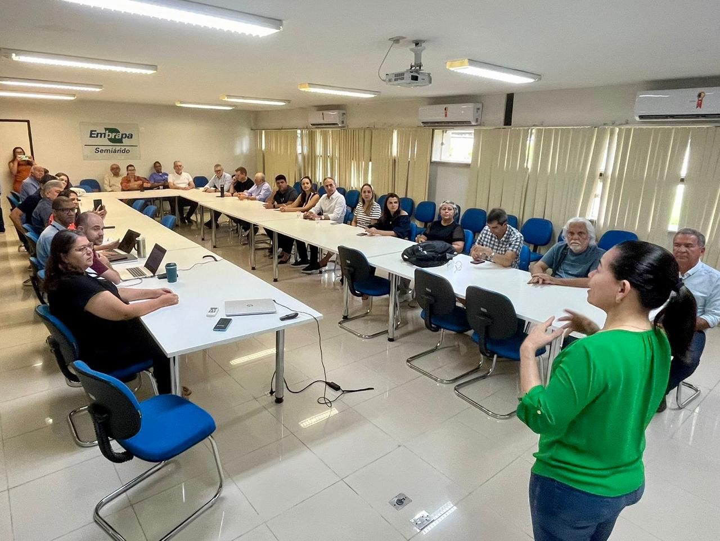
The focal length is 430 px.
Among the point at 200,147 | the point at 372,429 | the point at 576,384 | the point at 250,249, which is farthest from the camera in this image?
the point at 200,147

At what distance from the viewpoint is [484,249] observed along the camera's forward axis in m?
3.97

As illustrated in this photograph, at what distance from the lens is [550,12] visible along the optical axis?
8.12 ft

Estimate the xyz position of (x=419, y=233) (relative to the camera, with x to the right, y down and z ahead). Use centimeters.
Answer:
(74, -46, 543)

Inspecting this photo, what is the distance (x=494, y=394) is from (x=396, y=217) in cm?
274

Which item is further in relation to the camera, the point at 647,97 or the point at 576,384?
the point at 647,97

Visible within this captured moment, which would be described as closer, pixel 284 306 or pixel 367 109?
pixel 284 306

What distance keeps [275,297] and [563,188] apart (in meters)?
4.32

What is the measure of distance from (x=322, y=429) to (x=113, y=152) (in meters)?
9.29

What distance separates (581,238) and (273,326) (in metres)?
2.44

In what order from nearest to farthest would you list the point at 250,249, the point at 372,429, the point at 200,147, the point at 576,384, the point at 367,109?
the point at 576,384, the point at 372,429, the point at 250,249, the point at 367,109, the point at 200,147

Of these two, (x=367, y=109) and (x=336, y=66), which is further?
(x=367, y=109)

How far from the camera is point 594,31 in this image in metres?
2.82

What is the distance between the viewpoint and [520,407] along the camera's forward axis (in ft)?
3.58

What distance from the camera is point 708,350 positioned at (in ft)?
13.1

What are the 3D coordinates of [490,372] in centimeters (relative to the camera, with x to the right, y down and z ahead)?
(100, 78, 332)

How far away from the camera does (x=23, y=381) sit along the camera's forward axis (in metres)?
3.12

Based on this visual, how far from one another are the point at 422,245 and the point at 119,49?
10.3 ft

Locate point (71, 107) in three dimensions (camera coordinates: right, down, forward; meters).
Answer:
(-5.91, -3.35, 8.88)

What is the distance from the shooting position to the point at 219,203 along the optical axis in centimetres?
717

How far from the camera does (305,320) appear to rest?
8.63 feet

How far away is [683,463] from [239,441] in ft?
8.48

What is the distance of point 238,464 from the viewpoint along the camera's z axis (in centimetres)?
239
